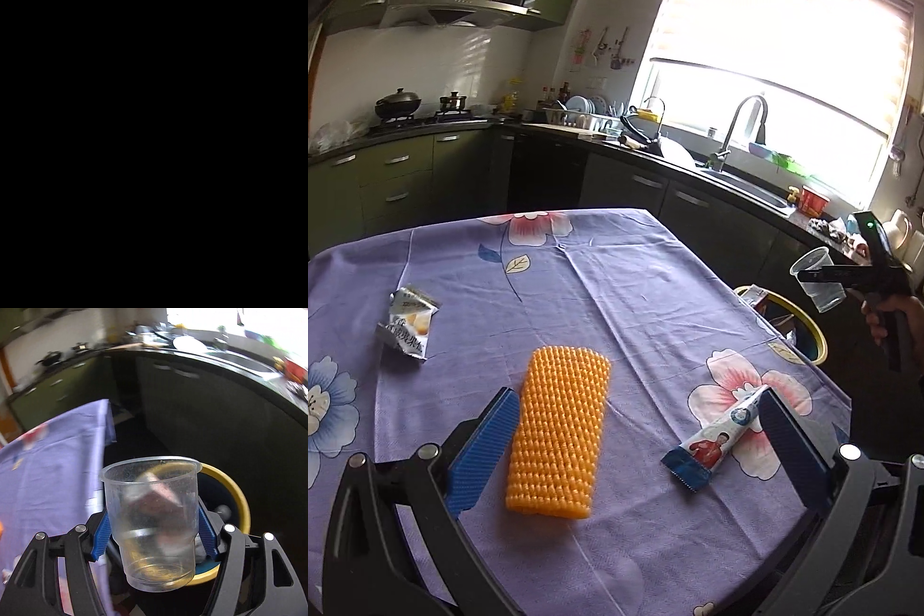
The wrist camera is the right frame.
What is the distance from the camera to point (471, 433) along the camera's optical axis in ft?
0.261

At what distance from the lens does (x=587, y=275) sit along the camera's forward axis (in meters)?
0.391

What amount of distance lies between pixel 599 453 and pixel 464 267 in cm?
28.8

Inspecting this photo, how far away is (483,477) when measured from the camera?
0.078 metres

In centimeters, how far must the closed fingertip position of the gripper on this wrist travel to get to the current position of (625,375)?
14.3

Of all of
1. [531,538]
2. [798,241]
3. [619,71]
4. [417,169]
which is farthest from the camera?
[619,71]

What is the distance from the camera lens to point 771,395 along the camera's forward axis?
0.310 feet

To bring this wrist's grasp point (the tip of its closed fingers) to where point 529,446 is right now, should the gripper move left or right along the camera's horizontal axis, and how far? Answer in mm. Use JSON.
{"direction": "left", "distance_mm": 69}

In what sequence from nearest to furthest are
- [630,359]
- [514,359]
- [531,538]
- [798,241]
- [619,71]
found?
[531,538]
[514,359]
[630,359]
[798,241]
[619,71]

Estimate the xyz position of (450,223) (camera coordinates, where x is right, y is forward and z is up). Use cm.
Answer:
(-26.2, 39.1, 13.0)

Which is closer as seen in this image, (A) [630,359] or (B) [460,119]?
(A) [630,359]

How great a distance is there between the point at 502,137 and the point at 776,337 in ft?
5.620

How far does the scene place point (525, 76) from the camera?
65.58 inches

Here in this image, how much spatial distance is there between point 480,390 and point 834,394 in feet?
1.334

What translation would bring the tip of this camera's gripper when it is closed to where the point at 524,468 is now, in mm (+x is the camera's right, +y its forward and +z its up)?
(-71, 31, -66)

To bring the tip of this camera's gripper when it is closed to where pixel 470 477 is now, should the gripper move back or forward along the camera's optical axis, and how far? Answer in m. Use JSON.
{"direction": "back", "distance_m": 0.059}

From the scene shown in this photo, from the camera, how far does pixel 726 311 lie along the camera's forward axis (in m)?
0.396

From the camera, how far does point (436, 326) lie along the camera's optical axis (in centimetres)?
26.0

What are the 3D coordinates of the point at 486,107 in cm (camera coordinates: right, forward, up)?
(-96.2, 156.9, 141.9)

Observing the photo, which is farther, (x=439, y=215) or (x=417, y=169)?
(x=439, y=215)

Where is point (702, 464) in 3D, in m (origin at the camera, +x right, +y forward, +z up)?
(0.065, 0.192, -0.120)

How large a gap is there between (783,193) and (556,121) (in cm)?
128.7

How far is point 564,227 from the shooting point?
0.474m

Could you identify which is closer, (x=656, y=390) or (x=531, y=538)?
(x=531, y=538)

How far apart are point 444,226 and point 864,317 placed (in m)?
1.042

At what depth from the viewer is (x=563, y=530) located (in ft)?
0.488

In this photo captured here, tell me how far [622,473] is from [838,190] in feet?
4.761
